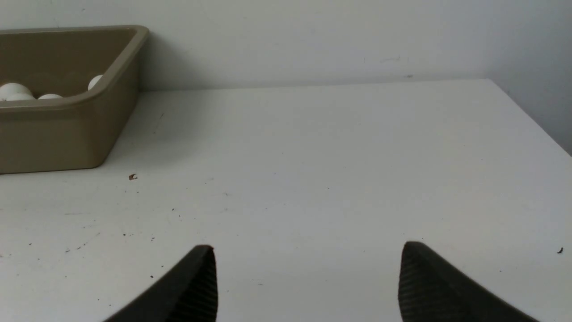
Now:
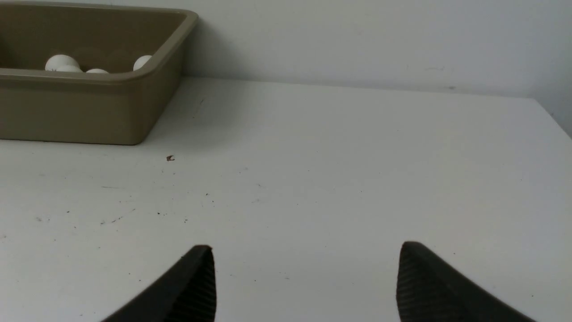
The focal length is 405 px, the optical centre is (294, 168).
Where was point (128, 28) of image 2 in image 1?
[77, 49]
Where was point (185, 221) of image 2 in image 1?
[152, 239]
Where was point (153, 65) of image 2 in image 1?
[105, 84]
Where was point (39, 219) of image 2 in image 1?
[0, 255]
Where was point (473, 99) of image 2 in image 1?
[431, 86]
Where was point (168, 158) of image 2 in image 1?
[130, 177]
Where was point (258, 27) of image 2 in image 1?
[212, 35]
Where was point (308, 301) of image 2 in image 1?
[283, 304]
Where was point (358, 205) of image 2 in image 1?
[326, 203]
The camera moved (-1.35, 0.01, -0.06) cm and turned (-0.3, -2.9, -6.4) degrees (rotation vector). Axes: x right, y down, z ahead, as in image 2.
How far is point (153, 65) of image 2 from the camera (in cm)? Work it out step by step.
Match in image 1: (105, 84)
Lens distortion: small
Corrected for the turn = (105, 84) rotated by (0.3, 2.9, 6.4) degrees = (139, 65)
Disparity in x = 139 − 153 = -14 px
Pixels from centre = 139 − 294 = -155 px
Depth = (focal length × move right − pixels from centre × move ahead) / disparity = (405 × (-1.35) − (-155) × (-0.06)) / (-14) = (-546.75 − 9.3) / (-14) = -556.05 / (-14) = 39.7 cm
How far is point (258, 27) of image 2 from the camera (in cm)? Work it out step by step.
Match in image 1: (212, 35)
Lens distortion: small
Corrected for the turn = (212, 35) rotated by (0.3, 2.9, 6.4) degrees = (248, 27)
Disparity in x = 248 − 258 = -10 px
Pixels from centre = 248 − 294 = -46 px
Depth = (focal length × move right − pixels from centre × move ahead) / disparity = (405 × (-1.35) − (-46) × (-0.06)) / (-10) = (-546.75 − 2.76) / (-10) = -549.51 / (-10) = 55.0 cm
